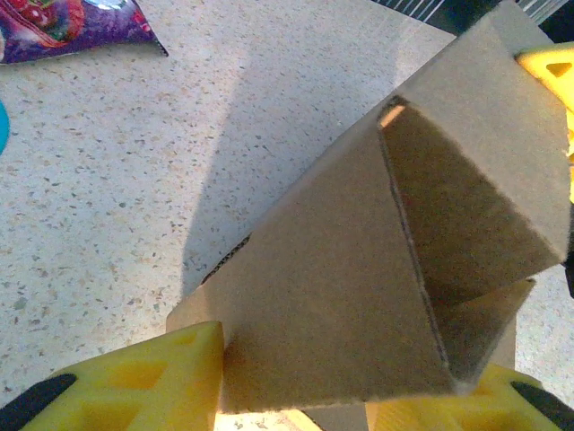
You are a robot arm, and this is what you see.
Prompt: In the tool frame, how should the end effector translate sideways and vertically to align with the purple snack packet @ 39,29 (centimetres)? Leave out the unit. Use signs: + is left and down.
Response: [13.5, -7.7]

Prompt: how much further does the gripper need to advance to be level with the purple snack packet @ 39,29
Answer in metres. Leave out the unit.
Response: 0.138

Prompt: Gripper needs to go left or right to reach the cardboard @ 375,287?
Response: right

